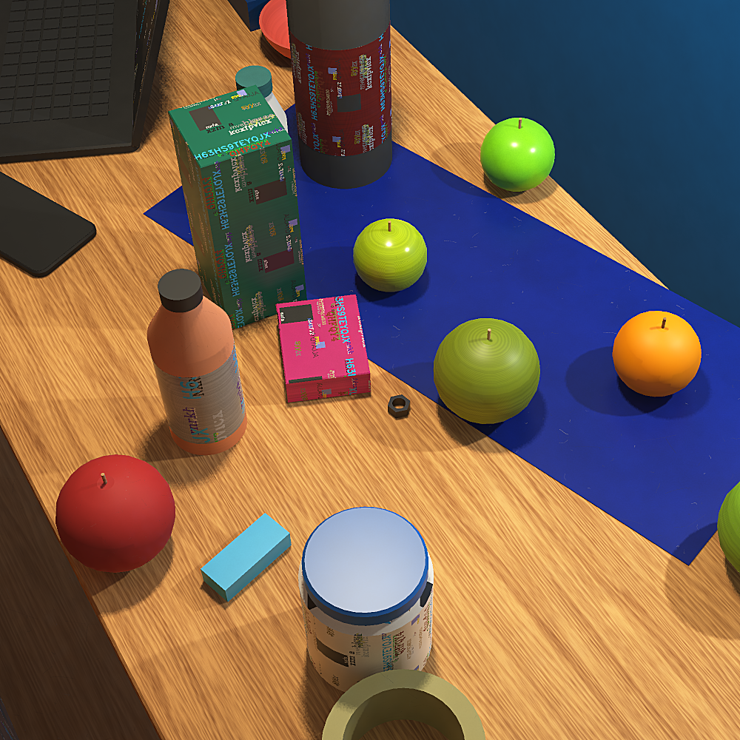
The jar at (x=365, y=596) sits 0.755 m from the camera.
The photo places the box at (x=240, y=203) at a depth of 0.944 m.
The bottle at (x=196, y=366) sits 0.881 m from the camera.
The distance from the camera to the surface at (x=260, y=558) is 0.884 m.
Taking depth into account, the box at (x=240, y=203) and the jar at (x=365, y=596) are 0.341 m apart.
The surface at (x=207, y=182) is at a depth of 0.915 m.
The depth of the surface at (x=66, y=615) is 1.793 m.
Between the surface at (x=405, y=31) and the surface at (x=327, y=89), the one closer to the camera is the surface at (x=327, y=89).
